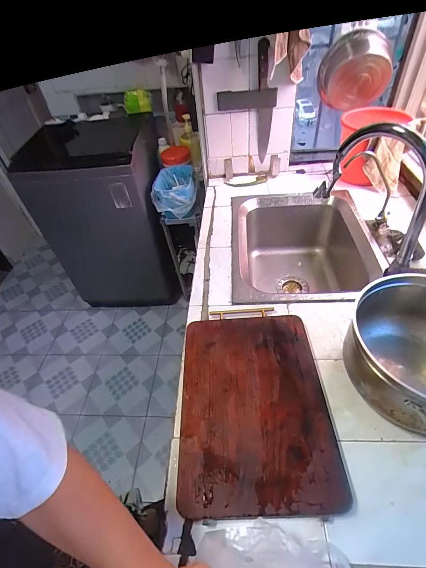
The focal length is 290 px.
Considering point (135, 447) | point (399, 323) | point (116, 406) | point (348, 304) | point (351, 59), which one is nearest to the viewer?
point (399, 323)

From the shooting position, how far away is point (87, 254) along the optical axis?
1.550m

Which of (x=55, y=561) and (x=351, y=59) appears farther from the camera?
(x=351, y=59)

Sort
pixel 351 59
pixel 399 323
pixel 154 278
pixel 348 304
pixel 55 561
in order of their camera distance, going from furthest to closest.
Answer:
pixel 154 278 > pixel 351 59 > pixel 348 304 > pixel 399 323 > pixel 55 561

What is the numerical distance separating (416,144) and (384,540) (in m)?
0.633

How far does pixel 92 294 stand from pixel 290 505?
1.575 meters

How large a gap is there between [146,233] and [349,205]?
0.864m

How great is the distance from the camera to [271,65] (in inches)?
33.69

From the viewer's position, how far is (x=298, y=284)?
101.8cm

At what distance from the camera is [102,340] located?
1.501 meters

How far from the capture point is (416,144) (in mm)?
545

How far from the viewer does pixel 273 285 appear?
1.036 m

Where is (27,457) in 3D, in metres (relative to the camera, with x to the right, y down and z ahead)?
(-0.170, 0.159, 0.270)

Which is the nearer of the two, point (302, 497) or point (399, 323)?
point (302, 497)

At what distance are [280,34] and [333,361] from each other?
2.736 feet

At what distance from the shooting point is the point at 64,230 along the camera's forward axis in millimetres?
1464

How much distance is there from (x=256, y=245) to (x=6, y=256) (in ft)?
5.537

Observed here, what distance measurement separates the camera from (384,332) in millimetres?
604

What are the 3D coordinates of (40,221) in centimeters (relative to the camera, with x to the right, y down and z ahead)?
(-85.2, -30.8, 145.6)

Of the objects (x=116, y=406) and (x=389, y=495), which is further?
(x=116, y=406)

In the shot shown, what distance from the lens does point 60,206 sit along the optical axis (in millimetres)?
1335

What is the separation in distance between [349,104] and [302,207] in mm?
393

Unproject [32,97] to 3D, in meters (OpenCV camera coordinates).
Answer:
(-1.136, -1.175, 1.860)
